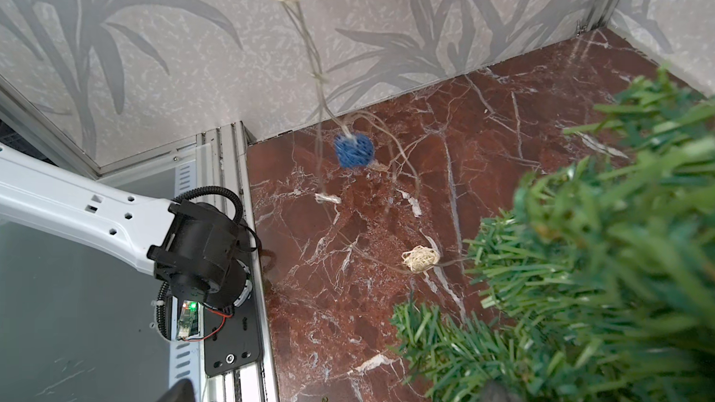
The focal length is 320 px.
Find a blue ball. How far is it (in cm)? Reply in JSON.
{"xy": [353, 151], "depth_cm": 53.4}
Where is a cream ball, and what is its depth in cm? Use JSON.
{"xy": [420, 259], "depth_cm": 42.6}
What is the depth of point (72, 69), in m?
0.494
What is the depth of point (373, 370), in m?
0.368
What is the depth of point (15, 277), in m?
0.519
